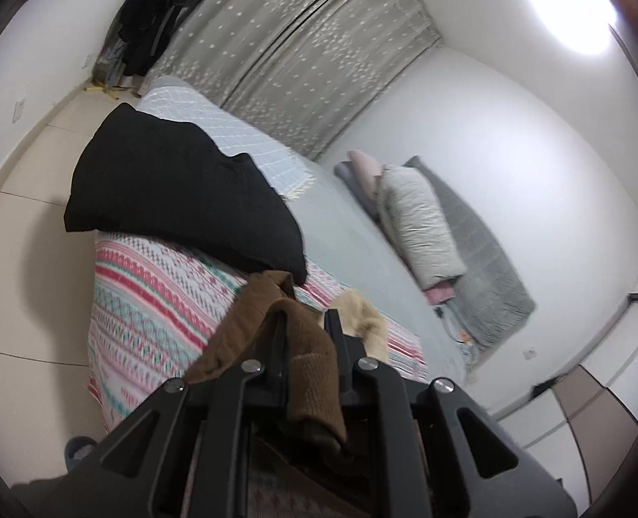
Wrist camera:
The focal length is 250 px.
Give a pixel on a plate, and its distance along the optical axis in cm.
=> no plate in this image
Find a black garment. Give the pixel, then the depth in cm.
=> (x=173, y=200), 37 centimetres
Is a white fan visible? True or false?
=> false
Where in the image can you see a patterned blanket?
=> (x=153, y=290)
